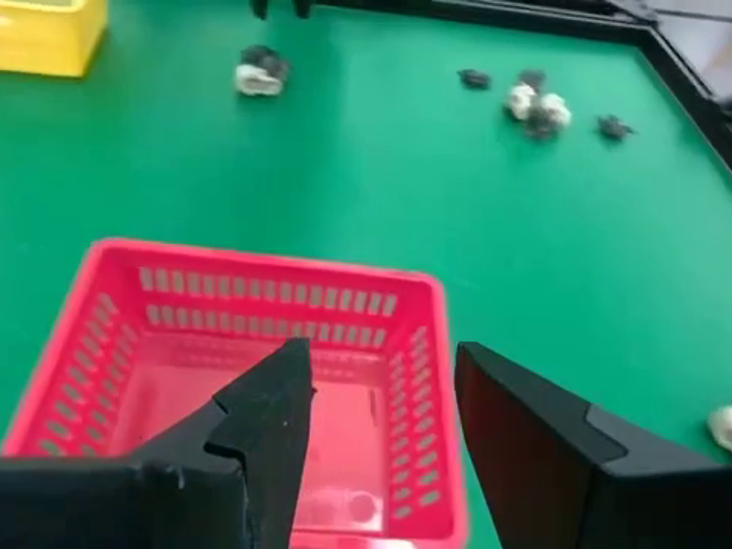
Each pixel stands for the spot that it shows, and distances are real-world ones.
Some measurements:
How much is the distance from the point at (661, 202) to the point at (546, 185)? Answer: Straight line: 93 mm.
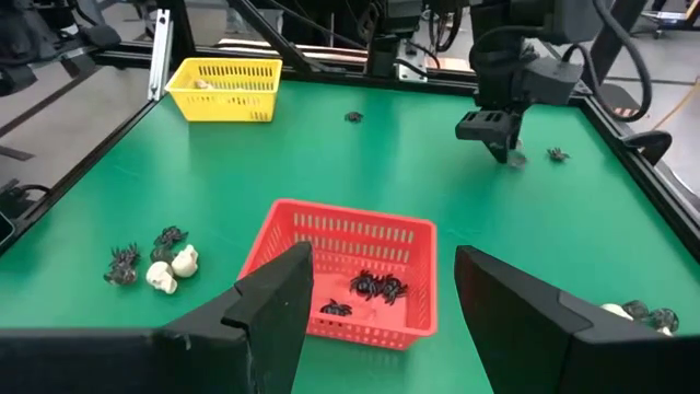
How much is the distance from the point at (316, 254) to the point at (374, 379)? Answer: Straight line: 132 mm.
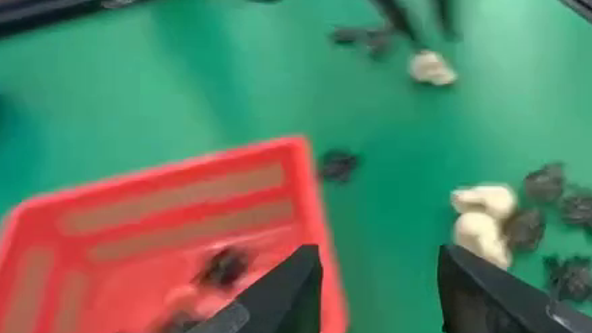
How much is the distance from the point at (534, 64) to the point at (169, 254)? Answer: Straight line: 294 mm.
